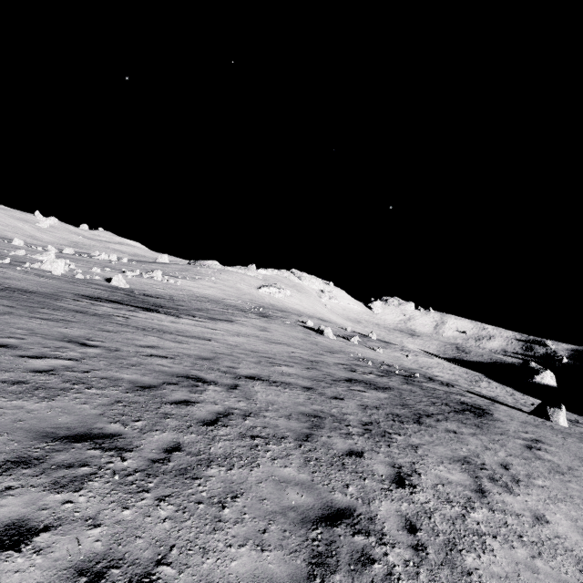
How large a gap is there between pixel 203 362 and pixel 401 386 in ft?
36.5

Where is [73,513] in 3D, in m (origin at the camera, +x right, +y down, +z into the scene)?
(-2.51, 2.55, 3.35)

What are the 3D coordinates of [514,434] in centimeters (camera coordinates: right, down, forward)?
(932, 600, 1220)

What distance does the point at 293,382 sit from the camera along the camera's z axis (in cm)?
1135

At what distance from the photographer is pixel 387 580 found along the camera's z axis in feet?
11.7

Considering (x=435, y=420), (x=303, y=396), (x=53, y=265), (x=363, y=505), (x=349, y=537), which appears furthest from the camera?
(x=53, y=265)

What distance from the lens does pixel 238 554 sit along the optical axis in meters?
3.38

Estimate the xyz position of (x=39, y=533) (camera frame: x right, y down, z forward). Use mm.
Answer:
(-2616, 2512, 3027)

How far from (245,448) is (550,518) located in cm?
690

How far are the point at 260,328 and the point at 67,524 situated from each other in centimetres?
2374

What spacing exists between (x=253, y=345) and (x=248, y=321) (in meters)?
13.4

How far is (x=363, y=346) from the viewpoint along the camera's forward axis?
3734 cm

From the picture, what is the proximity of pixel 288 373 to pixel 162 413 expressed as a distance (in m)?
6.78

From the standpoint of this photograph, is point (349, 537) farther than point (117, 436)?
No

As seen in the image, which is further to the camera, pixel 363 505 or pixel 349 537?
pixel 363 505

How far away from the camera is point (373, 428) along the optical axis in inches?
339

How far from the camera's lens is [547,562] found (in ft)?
16.2

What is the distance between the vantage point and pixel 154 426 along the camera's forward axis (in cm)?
557

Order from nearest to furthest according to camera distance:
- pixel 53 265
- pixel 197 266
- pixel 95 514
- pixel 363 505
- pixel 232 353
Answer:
pixel 95 514, pixel 363 505, pixel 232 353, pixel 53 265, pixel 197 266

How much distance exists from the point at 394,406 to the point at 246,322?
1879 centimetres

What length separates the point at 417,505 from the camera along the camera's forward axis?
5.38 metres

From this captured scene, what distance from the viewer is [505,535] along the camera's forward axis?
532 cm

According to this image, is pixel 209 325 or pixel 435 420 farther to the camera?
pixel 209 325
